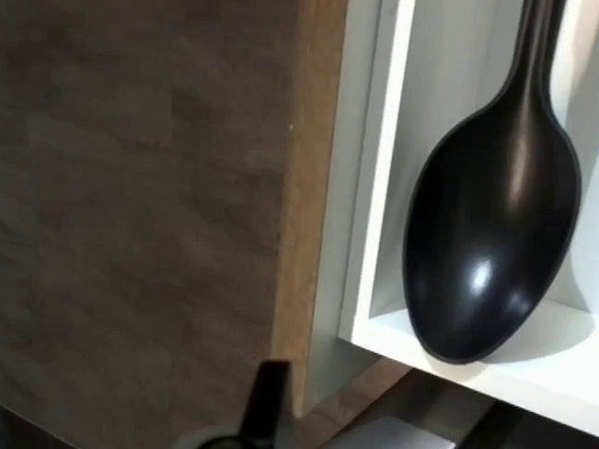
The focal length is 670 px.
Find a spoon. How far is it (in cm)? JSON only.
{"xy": [491, 223], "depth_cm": 24.6}
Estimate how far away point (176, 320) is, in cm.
153.4
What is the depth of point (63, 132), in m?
1.515
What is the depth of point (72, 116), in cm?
148.2
